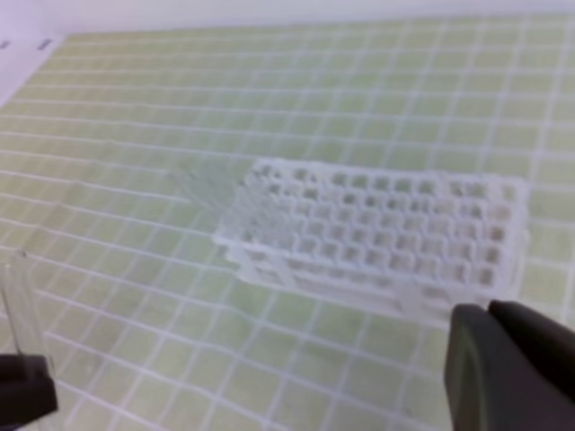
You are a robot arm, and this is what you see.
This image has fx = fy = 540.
holder visible - 1.
